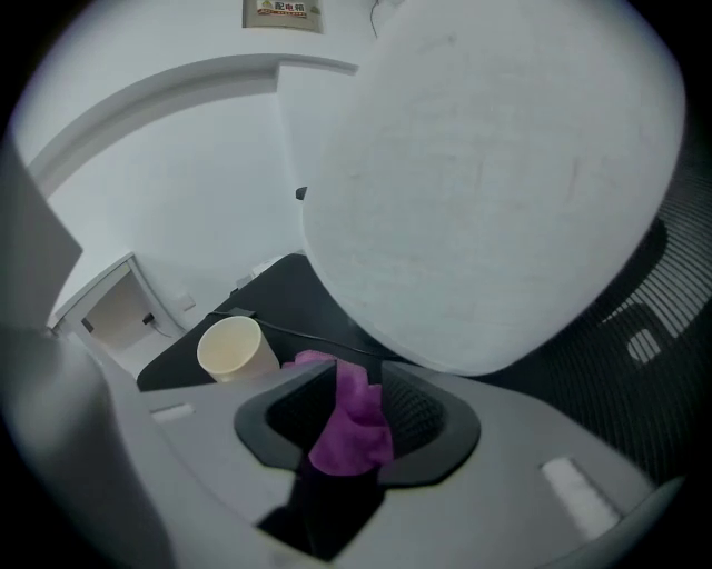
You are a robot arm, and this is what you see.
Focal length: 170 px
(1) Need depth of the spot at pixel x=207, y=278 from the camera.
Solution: It's 0.723 meters away.
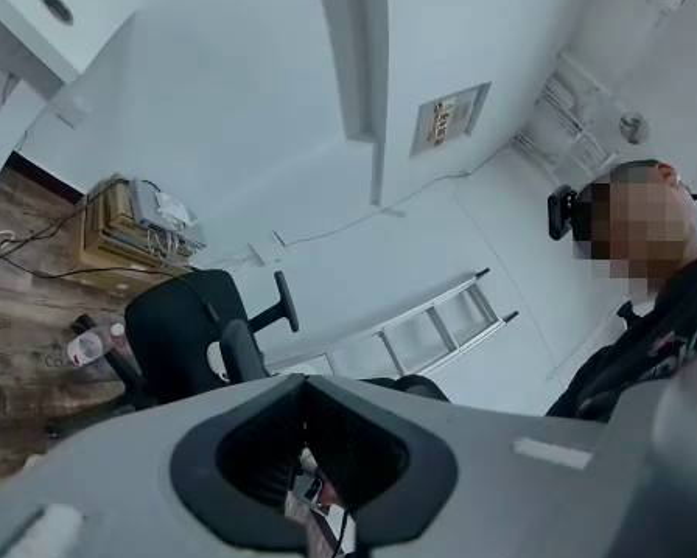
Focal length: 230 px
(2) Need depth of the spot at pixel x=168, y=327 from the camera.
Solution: It's 0.408 meters away.
